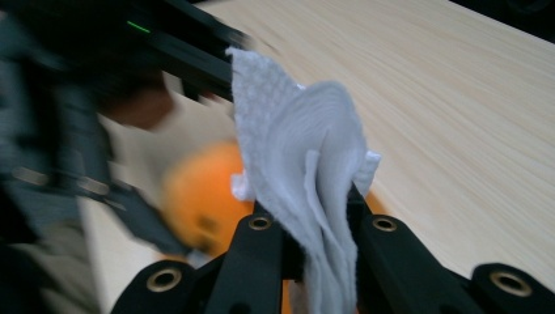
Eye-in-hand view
The depth at the white wet wipe at pixel (x=301, y=172) is 8 cm.
Checking the spot at (x=313, y=285) against the spot at (x=399, y=77), the one with less depth is the spot at (x=313, y=285).
Relative to the camera, the spot at (x=38, y=35) is deeper than the spot at (x=344, y=246) by 5 cm.
